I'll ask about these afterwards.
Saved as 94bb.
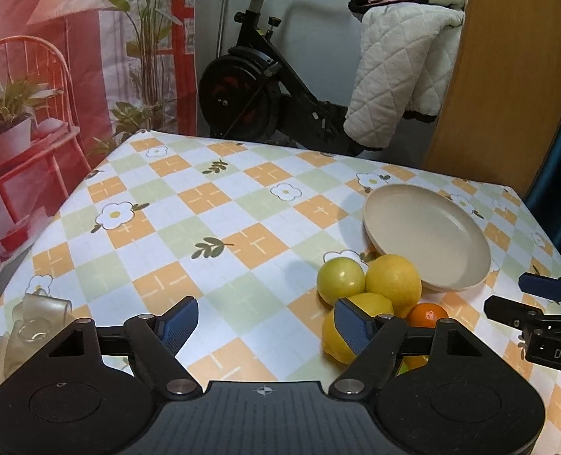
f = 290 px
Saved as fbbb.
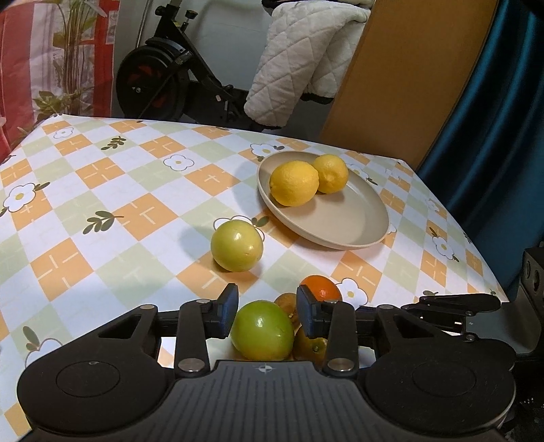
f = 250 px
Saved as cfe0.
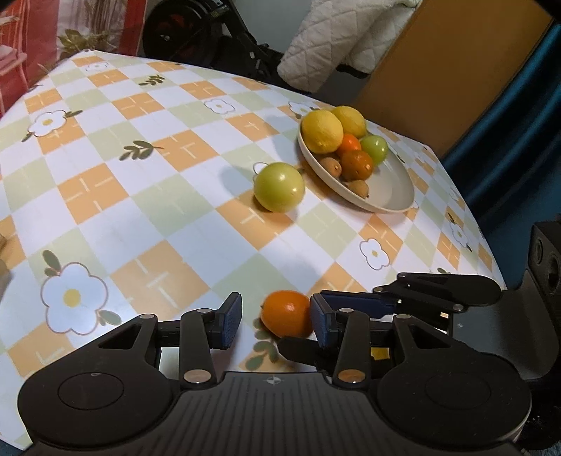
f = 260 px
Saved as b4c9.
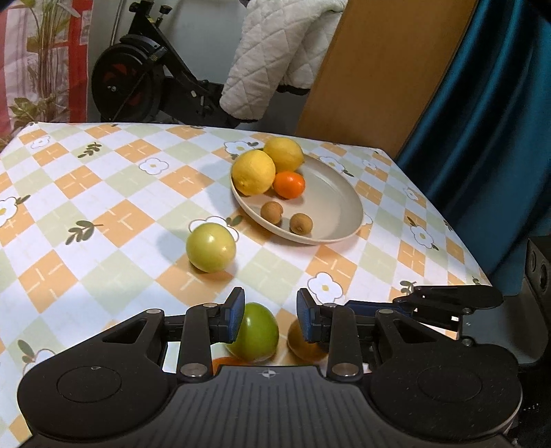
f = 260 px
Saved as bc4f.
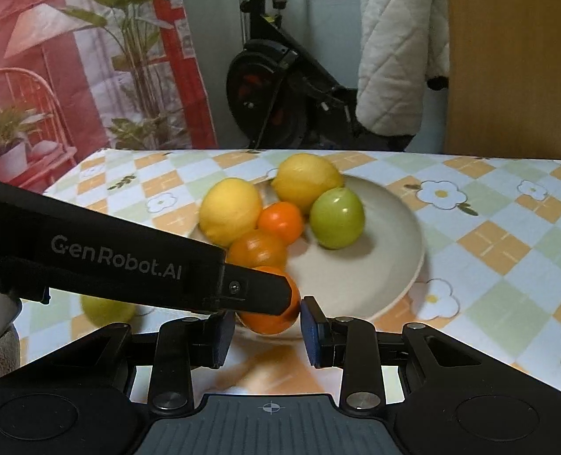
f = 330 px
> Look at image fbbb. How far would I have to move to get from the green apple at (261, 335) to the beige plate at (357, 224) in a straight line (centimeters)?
About 24 cm.
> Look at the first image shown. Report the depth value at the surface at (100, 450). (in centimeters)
The depth is 3 cm.
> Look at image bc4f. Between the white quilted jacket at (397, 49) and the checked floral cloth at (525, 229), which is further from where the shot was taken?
The white quilted jacket.
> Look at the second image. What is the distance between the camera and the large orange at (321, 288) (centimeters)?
21 cm, roughly.
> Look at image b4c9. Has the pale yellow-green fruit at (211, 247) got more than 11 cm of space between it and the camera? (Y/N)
Y.
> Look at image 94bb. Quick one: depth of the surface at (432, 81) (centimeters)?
69 cm.
